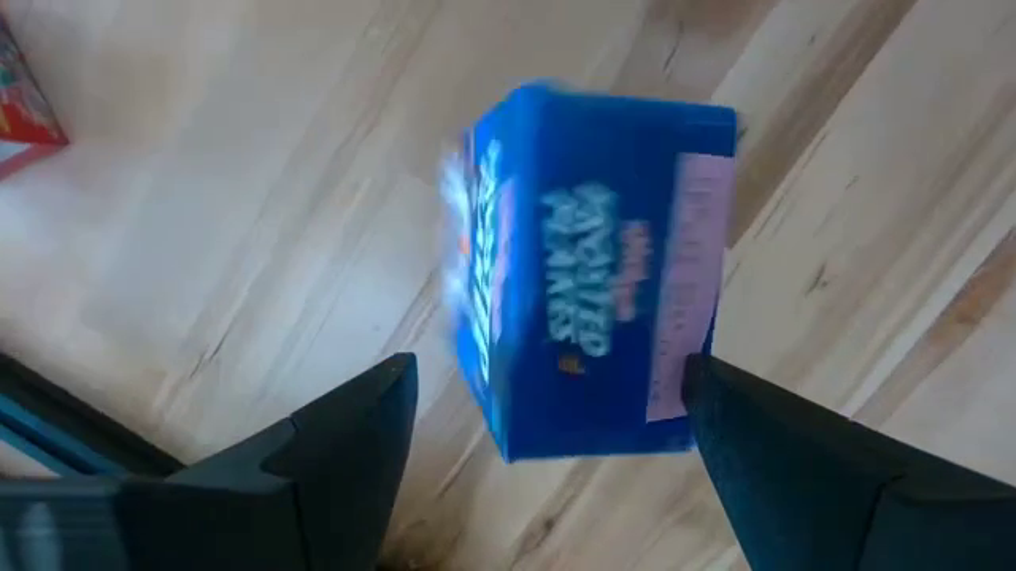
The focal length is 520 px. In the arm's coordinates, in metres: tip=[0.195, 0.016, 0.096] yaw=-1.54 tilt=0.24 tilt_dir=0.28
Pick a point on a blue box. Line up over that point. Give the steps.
Blue box: at (591, 270)
Spot straight below the gripper: (558, 379)
Error right in the picture: about 0.005 m
Error up in the picture: about 0.025 m
Picture right, in the arm's axes = (cos(yaw), sin(yaw)) = (cos(-1.54), sin(-1.54)) = (0.031, -1.000)
Picture up, in the arm's axes = (-sin(yaw), cos(yaw)) = (1.000, 0.031)
Move = error right * picture right + error up * picture up = 0.005 * (0.031, -1.000) + 0.025 * (1.000, 0.031) = (0.025, -0.004) m
New position = tip + move = (0.195, 0.016) + (0.025, -0.004) = (0.220, 0.012) m
Distance to move = sqrt(0.025^2 + (-0.004)^2) = 0.025 m
Lined up before moving (within 0.02 m)? 0.025 >= 0.02, so no
